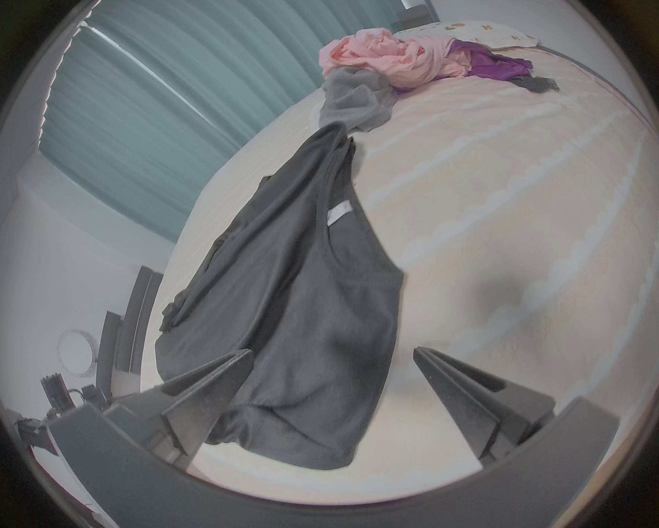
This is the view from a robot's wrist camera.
viewer distance to the spot at pixel 242,364: 80 millimeters.
viewer distance to the spot at pixel 315,127: 311 millimeters.
viewer distance to the spot at pixel 227,285: 242 millimeters.
viewer distance to the spot at pixel 399,389: 98 millimeters.
